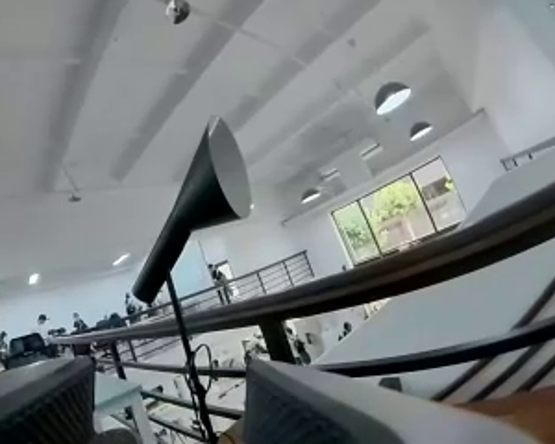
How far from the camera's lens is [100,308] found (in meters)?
4.783

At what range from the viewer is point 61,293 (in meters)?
4.403

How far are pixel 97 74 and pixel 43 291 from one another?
4.490m

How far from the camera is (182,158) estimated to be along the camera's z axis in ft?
17.922

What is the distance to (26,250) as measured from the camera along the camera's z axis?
3.494 metres

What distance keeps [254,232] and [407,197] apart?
3666 millimetres

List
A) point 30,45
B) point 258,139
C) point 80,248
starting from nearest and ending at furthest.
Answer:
point 30,45 < point 80,248 < point 258,139

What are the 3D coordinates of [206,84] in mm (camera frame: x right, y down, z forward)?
(-944, -2069, 3868)

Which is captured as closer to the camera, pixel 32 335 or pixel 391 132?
pixel 32 335

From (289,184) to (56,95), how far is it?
19.224ft

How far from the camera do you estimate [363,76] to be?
206.09 inches

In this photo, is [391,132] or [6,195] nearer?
[6,195]

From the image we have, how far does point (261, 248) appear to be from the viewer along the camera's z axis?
6771mm

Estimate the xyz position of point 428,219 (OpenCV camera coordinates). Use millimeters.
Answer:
(3406, -67, 6516)

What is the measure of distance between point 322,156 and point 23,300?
25.083ft

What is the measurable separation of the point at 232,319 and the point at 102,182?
16.320 ft

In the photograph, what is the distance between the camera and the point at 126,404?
102.4cm

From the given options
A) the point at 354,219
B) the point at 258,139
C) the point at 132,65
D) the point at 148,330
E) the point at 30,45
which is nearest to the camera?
the point at 148,330

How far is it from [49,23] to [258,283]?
5958 mm

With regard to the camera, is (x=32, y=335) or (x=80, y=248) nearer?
(x=32, y=335)

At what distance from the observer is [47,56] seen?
6.587 ft

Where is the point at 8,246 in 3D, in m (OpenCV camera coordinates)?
(-4.470, 0.436, 3.261)

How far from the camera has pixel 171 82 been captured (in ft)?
11.730
